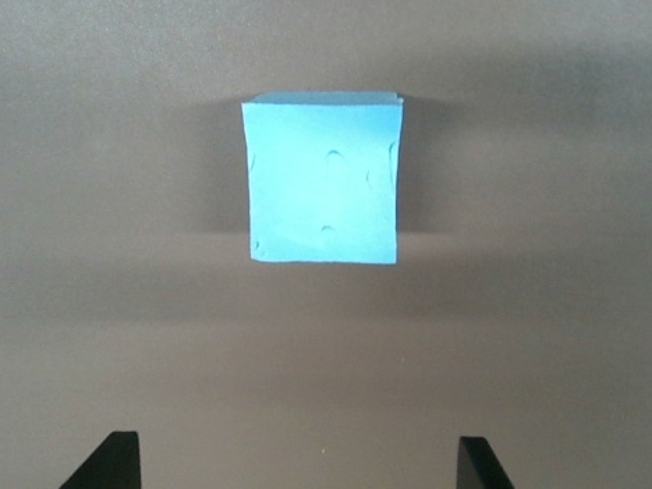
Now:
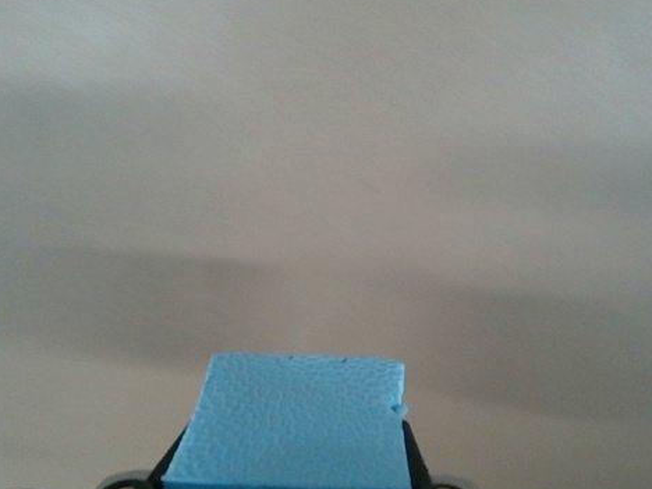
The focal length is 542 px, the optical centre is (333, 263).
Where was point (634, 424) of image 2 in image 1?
out of view
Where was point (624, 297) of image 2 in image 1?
out of view
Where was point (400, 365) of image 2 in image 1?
moved
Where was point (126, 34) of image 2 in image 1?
[613, 14]
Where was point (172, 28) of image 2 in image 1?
out of view
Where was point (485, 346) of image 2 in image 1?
out of view
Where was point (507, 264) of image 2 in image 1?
out of view
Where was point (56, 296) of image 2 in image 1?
[479, 325]
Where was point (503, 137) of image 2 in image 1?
out of view
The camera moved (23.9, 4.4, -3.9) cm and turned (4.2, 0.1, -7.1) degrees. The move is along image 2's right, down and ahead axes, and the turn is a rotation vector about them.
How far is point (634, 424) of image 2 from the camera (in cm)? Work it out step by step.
Same point in image 1: out of view, so can't triangulate
Depth by eye: about 31.7 cm
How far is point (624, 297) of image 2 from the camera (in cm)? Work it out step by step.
Same point in image 1: out of view, so can't triangulate
Depth by eye: about 29.6 cm
